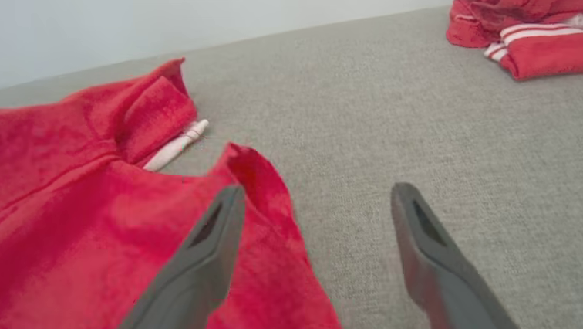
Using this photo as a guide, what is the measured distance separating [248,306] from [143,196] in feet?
0.312

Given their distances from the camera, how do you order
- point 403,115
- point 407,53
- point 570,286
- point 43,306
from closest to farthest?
point 570,286, point 43,306, point 403,115, point 407,53

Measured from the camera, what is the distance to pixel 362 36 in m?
0.367

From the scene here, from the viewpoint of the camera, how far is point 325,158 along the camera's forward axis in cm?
22.5

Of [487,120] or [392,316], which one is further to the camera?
[487,120]

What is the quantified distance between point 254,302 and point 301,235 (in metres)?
0.047

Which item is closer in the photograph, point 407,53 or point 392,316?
point 392,316

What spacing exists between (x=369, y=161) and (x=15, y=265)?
188 mm

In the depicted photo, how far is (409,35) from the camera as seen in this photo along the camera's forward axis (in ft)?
1.140

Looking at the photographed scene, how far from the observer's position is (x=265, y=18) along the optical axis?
0.615 m

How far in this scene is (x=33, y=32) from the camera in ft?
2.137

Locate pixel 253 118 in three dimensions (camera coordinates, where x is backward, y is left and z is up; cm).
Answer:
(-27.3, 2.6, 3.2)

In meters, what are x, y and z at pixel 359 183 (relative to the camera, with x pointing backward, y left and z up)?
(-0.205, -0.037, -0.010)

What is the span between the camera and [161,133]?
0.251 m

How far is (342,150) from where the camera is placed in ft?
0.745

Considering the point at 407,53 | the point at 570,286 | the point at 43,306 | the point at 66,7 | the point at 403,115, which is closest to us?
the point at 570,286

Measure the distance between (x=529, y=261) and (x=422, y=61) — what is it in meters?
0.191

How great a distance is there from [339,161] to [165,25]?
20.29 inches

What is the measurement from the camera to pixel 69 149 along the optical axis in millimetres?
224

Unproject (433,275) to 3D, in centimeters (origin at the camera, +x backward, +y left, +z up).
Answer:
(-7.8, -3.1, -2.4)

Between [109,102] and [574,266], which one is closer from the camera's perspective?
[574,266]

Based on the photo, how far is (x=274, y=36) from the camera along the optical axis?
0.416 metres

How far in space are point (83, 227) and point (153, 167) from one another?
5.2 centimetres
